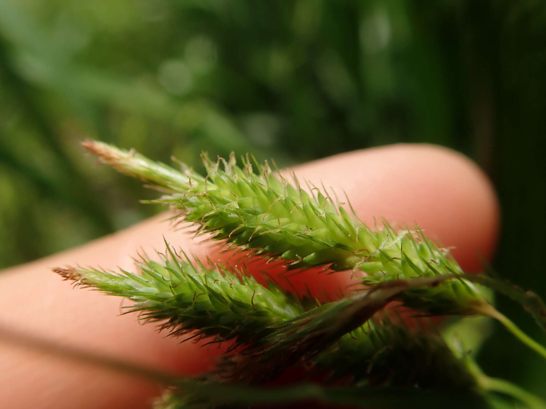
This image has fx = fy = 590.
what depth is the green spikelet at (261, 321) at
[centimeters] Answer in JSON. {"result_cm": 4}
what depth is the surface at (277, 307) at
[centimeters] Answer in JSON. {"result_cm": 5}
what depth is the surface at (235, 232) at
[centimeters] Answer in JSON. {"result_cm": 4}
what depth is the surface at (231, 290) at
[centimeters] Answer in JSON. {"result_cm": 4}
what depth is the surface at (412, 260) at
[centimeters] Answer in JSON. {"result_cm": 5}
